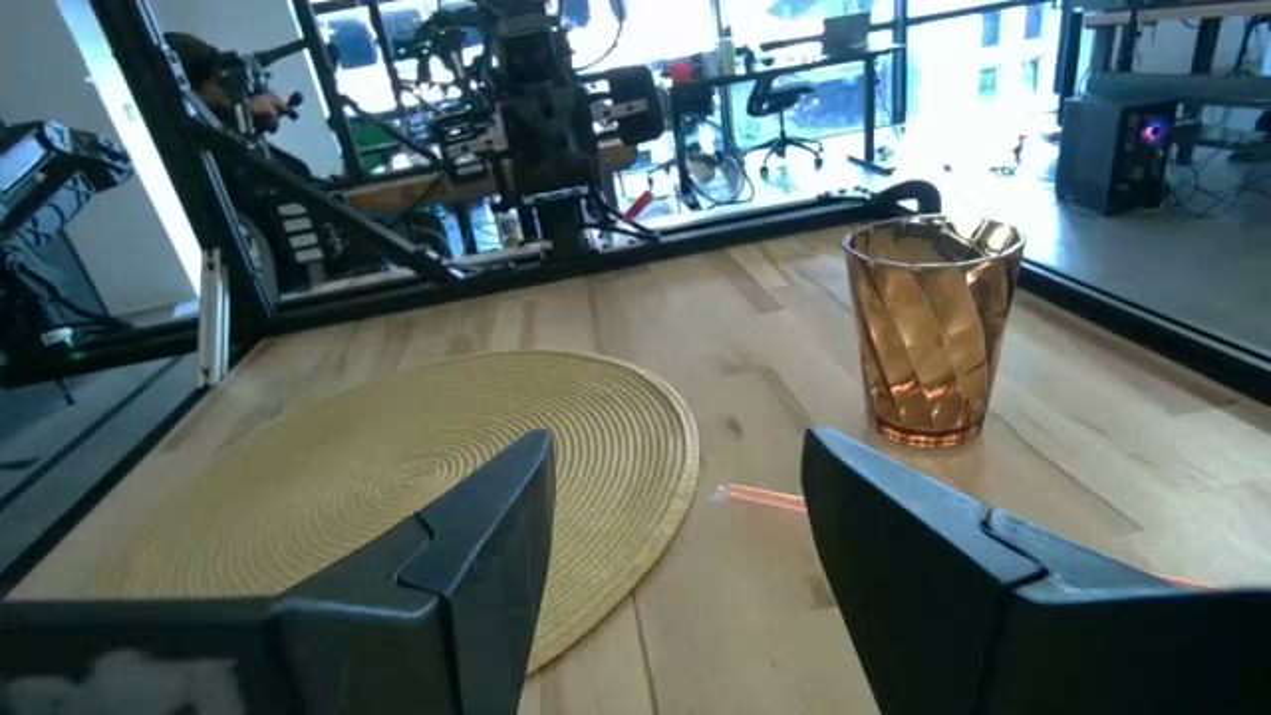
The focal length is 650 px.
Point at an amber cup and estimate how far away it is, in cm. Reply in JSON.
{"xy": [916, 326], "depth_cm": 33.2}
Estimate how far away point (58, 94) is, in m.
3.04
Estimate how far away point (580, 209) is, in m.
0.73
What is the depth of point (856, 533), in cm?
9.2
